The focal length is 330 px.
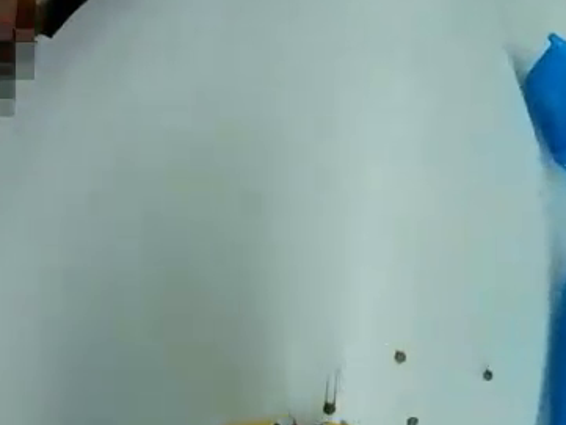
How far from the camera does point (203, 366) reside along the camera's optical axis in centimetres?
12.5

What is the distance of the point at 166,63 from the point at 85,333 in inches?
6.70

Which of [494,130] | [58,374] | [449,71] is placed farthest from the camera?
[449,71]

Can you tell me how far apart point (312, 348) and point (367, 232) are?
6.0 centimetres

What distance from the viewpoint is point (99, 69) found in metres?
0.197

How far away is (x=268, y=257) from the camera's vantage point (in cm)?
14.7

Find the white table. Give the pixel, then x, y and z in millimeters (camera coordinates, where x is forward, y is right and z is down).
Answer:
[196, 203], at (156, -41, -5)

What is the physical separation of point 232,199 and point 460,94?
0.577 feet

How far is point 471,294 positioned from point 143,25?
290 millimetres

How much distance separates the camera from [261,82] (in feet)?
0.627

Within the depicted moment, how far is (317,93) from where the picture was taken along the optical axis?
19.0cm

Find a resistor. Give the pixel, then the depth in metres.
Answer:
(330, 408), 0.120 metres

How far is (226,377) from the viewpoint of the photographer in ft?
0.407

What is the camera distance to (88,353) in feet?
0.405

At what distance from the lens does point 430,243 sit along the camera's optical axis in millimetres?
154

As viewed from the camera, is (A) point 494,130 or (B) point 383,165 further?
(A) point 494,130

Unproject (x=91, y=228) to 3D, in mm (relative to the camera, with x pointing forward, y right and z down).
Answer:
(148, -96, 4)

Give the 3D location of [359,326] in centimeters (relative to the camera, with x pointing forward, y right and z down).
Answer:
(13.5, 3.4, 4.9)

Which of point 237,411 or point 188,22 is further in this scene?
point 188,22
